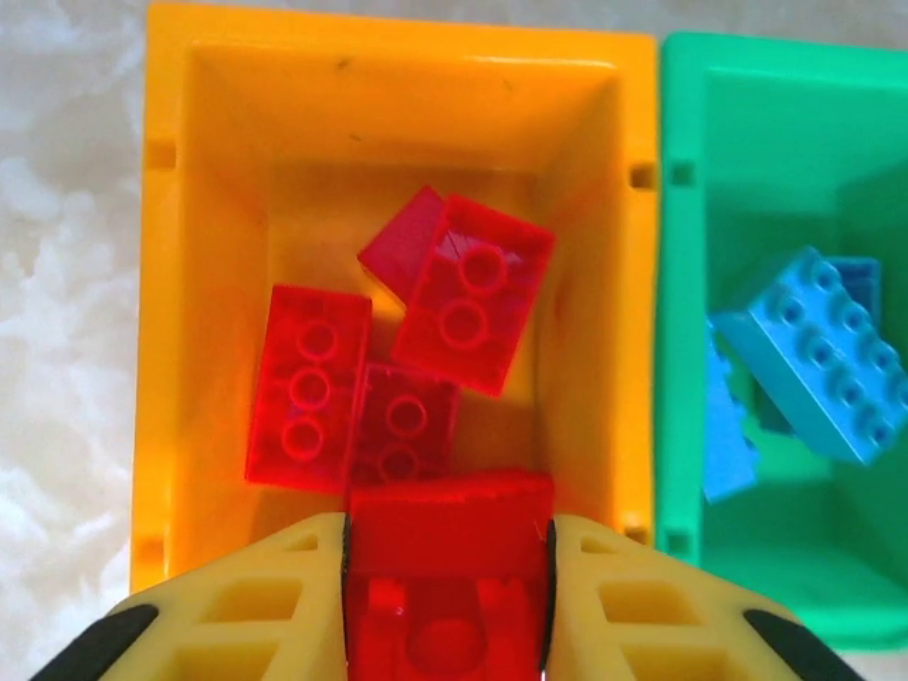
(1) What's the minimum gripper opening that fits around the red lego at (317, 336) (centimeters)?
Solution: 3.1 centimeters
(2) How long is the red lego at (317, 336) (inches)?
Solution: 2.5 inches
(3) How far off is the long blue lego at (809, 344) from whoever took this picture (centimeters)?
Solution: 16.6 centimeters
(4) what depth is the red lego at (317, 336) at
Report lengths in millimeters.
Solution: 180 millimeters
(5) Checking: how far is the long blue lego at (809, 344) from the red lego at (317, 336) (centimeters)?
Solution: 15.2 centimeters
